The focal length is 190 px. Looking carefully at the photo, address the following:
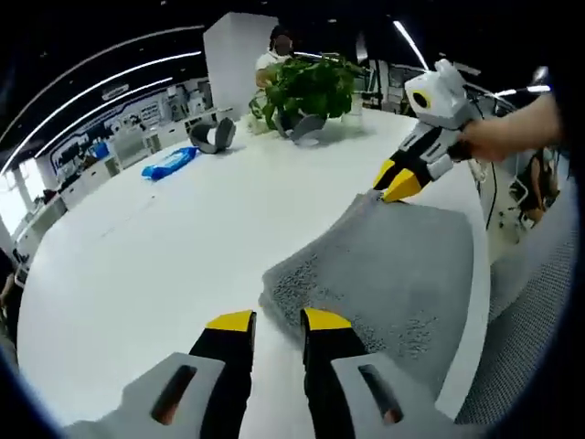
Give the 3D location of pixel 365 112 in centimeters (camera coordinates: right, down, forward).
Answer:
(48.9, -67.7, 98.7)

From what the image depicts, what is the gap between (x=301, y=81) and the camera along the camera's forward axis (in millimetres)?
465

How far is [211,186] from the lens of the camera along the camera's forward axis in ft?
1.206

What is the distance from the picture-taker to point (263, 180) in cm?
35.2

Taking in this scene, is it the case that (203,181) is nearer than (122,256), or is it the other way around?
(122,256)

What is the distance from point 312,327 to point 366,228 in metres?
0.121

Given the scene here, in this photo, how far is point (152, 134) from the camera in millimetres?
1905

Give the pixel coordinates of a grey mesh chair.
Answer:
(530, 303)

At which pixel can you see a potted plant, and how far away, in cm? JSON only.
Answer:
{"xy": [311, 86], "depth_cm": 46.6}

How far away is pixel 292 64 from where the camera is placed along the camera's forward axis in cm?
44.0

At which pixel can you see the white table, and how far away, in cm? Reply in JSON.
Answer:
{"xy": [138, 247], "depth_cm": 24.3}

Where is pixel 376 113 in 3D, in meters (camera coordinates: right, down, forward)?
(0.561, -0.676, 0.972)

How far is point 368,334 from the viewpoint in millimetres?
105

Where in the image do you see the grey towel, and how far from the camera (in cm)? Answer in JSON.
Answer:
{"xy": [384, 266], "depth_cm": 14.1}

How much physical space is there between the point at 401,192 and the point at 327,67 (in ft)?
1.689

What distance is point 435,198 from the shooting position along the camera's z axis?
258 mm

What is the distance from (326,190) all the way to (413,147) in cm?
15.2

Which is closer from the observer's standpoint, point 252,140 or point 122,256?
point 122,256

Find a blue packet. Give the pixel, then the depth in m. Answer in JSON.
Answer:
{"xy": [170, 163], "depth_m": 0.490}

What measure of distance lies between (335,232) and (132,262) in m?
0.282

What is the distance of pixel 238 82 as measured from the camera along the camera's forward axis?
8.290ft

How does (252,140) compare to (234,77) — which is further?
(234,77)
